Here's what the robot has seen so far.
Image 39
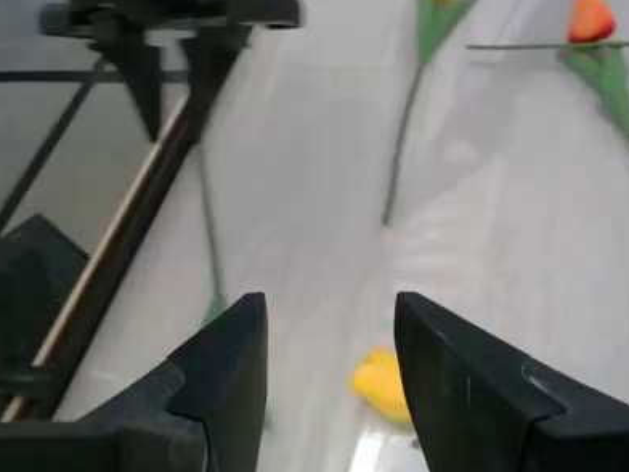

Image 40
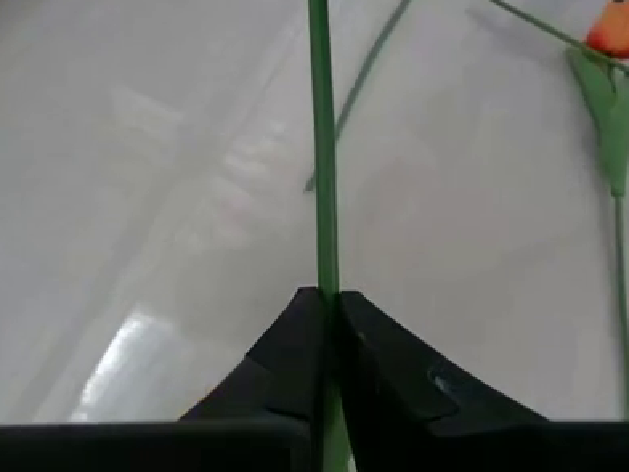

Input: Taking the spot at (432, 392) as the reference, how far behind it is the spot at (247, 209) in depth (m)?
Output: 0.206 m
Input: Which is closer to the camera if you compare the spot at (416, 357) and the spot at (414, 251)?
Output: the spot at (416, 357)
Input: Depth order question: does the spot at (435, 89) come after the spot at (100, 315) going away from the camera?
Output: yes
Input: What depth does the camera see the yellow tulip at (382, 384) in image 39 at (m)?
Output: 0.322 m
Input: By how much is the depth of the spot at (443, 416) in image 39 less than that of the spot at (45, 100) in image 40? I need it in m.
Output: 0.180 m
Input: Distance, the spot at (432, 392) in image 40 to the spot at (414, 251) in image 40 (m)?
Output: 0.227 m
